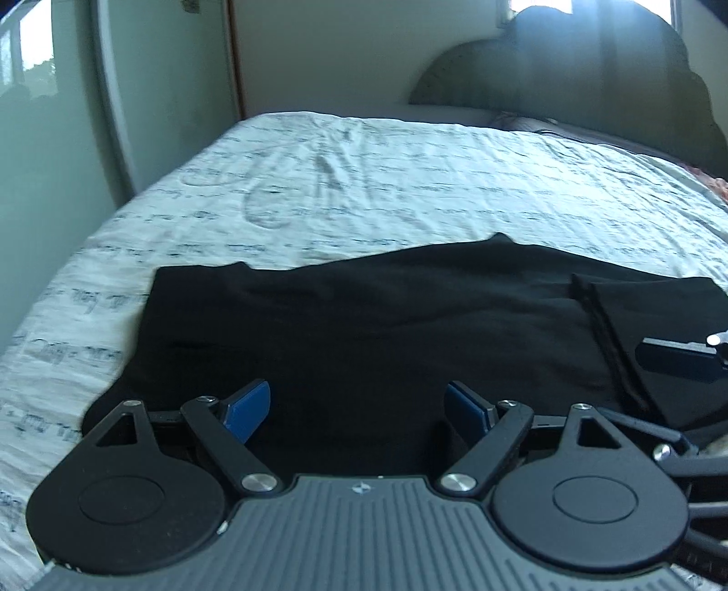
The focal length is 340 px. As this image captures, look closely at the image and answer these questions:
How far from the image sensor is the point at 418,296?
0.757ft

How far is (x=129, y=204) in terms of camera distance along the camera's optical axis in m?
0.356

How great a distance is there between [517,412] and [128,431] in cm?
11.7

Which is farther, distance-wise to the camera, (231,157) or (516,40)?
(516,40)

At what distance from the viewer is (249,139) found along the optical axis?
53.5cm

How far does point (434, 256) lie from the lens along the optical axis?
10.15 inches

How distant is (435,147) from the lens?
0.536 metres

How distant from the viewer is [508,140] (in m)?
0.592

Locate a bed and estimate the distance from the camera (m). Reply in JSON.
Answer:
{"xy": [364, 173], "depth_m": 0.438}

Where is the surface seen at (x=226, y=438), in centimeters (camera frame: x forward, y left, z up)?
(7.7, 3.4, -3.4)

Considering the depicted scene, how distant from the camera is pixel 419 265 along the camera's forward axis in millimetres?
256

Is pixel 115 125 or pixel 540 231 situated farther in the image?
pixel 115 125

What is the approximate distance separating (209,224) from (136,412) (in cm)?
29.4

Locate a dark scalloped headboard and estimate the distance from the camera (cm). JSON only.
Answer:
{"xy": [591, 91], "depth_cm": 102.6}

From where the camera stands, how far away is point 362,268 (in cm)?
25.2

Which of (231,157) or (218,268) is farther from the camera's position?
(231,157)

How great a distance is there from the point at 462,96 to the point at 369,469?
150.3 cm

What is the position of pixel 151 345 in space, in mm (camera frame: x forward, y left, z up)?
(194, 139, -27)

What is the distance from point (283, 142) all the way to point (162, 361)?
1.555 feet
